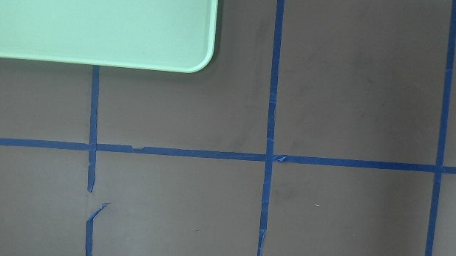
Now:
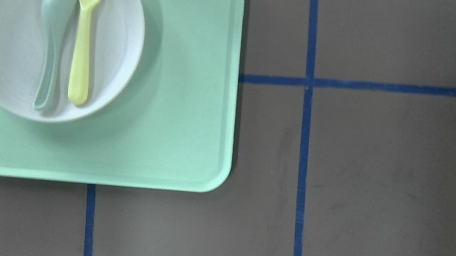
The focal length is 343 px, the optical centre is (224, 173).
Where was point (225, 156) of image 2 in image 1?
[209, 42]
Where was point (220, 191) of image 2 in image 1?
[204, 73]
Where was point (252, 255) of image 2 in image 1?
[232, 130]
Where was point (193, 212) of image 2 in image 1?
[182, 92]
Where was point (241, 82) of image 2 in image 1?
out of view
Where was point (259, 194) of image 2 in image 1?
[238, 77]
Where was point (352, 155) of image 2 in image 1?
[319, 44]
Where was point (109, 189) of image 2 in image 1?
[110, 72]
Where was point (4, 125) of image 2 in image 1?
[21, 16]
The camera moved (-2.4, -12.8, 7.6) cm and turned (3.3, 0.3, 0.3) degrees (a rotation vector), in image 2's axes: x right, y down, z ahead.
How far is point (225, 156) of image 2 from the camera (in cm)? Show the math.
Same point in image 1: (209, 42)
Lens distortion: small
With the camera's turn undone = (209, 42) rotated by (-3.3, -0.3, -0.3) degrees = (207, 64)
Disparity in y = 64 − 156 = -92 px
Pixels from centre = 64 − 173 = -109 px
Depth = (focal length × move down − pixels from centre × move ahead) ÷ disparity = (343 × (-12.8) − (-109) × 7.6) ÷ (-92) = (-4390.4 − (-828.4)) ÷ (-92) = -3562 ÷ (-92) = 38.7 cm
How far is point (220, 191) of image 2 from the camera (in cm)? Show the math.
Same point in image 1: (204, 73)
Lens distortion: small
With the camera's turn undone = (204, 73) rotated by (-3.3, -0.3, -0.3) degrees = (202, 94)
Disparity in y = 94 − 191 = -97 px
Pixels from centre = 94 − 173 = -79 px
Depth = (focal length × move down − pixels from centre × move ahead) ÷ disparity = (343 × (-12.8) − (-79) × 7.6) ÷ (-97) = (-4390.4 − (-600.4)) ÷ (-97) = -3790 ÷ (-97) = 39.1 cm
